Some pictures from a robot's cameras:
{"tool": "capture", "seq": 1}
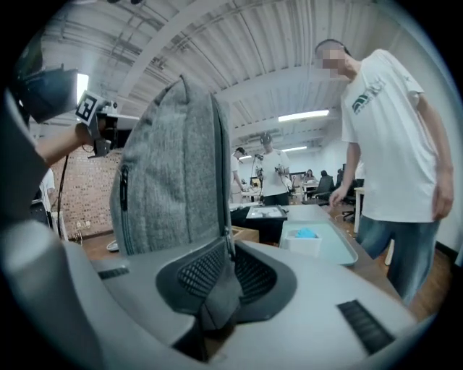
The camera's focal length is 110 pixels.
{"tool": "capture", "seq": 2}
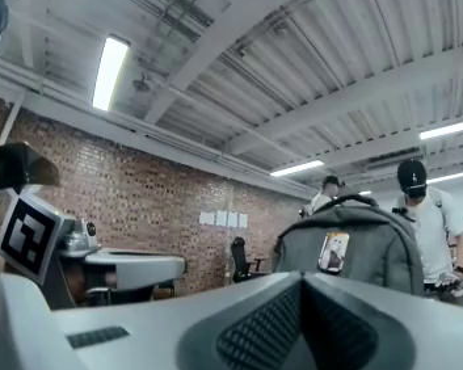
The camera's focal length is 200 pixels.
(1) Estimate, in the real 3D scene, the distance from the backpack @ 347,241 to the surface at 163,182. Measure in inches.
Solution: 143.1 inches
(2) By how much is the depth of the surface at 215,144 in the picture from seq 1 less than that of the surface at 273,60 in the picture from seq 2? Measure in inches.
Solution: 73.8 inches
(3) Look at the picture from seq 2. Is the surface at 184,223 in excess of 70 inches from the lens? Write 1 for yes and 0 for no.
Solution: 1
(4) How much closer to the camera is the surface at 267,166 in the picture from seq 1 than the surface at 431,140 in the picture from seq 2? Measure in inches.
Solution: 47.0 inches
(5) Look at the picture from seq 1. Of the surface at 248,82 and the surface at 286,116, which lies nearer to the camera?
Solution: the surface at 248,82
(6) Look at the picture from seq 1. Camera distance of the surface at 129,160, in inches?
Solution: 3.6 inches
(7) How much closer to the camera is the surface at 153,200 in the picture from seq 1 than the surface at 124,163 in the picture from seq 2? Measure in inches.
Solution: 126.6 inches
